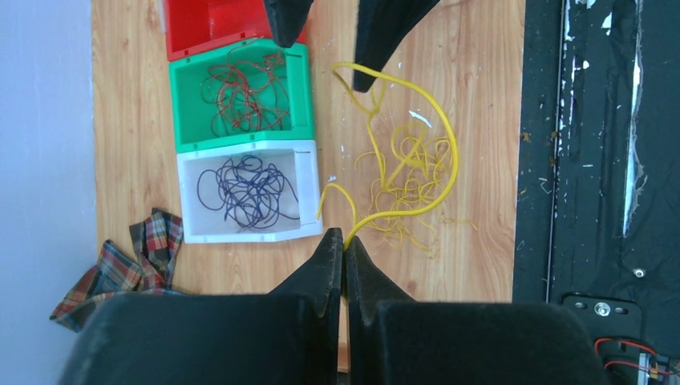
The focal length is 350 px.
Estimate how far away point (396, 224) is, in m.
0.438
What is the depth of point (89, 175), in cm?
62.8
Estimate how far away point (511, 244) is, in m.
0.392
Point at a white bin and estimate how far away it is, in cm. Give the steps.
Position in the image: (289, 228)
Opposite edges: (180, 198), (318, 187)
Apparent size = √((318 - 180)² + (198 - 187)²) = 138 px
True size ≈ 18.8 cm
Distance from the camera = focal length × true size / apparent size = 350 × 18.8 / 138 = 47.7 cm
